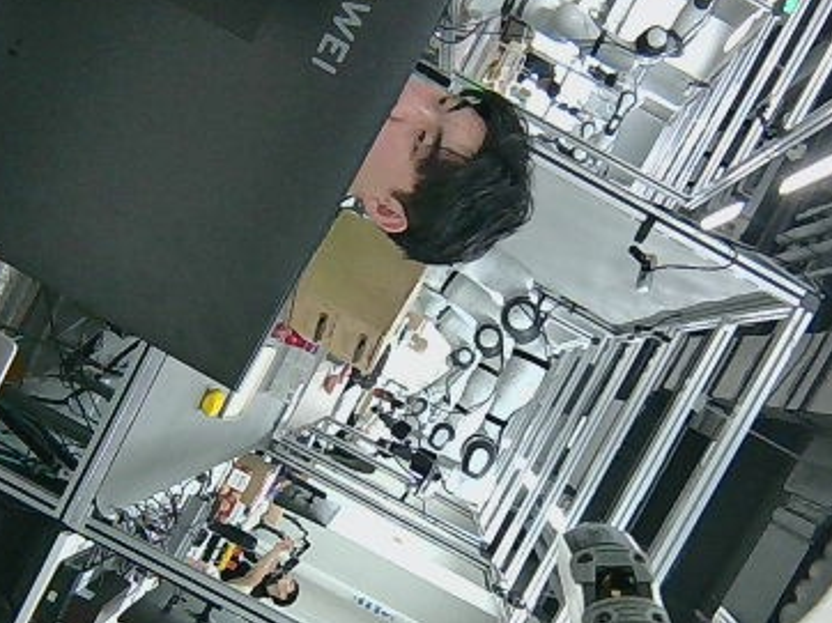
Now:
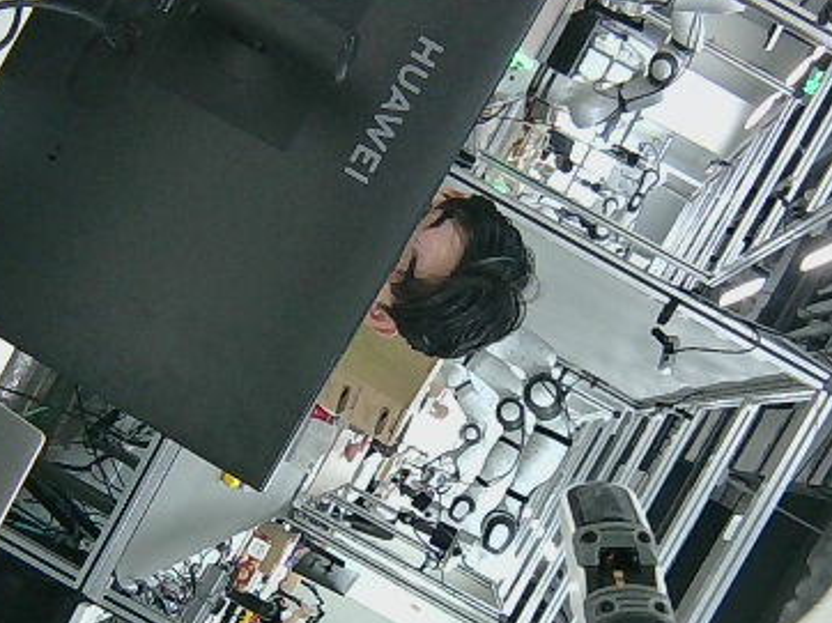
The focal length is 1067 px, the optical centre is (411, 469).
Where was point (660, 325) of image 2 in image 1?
[637, 242]
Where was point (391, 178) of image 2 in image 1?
[360, 67]
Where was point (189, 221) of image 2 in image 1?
[155, 116]
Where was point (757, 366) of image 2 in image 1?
[734, 284]
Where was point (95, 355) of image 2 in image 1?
[64, 255]
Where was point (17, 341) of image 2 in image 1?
out of view
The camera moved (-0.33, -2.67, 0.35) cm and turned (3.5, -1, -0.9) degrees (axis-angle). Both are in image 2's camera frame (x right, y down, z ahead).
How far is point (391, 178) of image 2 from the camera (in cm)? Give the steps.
Same point in image 1: (360, 67)
Lens distortion: small
Without the rotation = (360, 67) rotated by (-3.5, 1, 0.9) degrees = (385, 139)
Parallax in y = 139 − 178 = -39 px
Pixels from centre = 139 − 469 = -330 px
Depth = (focal length × move down − pixels from centre × move ahead) / parallax = (1067 × (-2.67) − (-330) × 0.35) / (-39) = (-2848.89 − (-115.5)) / (-39) = -2733.39 / (-39) = 70.1 cm
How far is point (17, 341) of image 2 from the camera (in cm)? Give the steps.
Same point in image 1: out of view, so can't triangulate
Estimated depth ≈ 74.4 cm
